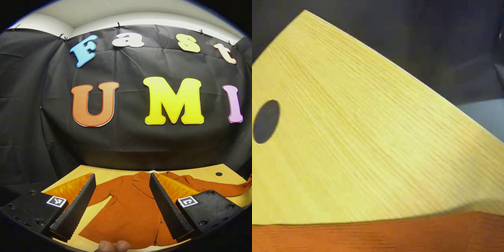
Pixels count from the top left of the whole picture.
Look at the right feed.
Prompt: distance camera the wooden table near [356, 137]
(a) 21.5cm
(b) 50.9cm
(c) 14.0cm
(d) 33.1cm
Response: (a) 21.5cm

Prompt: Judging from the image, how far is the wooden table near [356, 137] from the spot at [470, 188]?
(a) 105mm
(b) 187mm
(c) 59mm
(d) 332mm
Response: (a) 105mm

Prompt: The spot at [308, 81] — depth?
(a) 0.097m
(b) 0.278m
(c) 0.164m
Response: (b) 0.278m

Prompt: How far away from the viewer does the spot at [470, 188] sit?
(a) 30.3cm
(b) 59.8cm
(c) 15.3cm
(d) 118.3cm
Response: (c) 15.3cm

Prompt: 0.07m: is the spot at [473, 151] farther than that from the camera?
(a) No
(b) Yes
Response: (b) Yes

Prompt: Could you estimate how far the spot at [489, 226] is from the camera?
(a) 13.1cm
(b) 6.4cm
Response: (a) 13.1cm

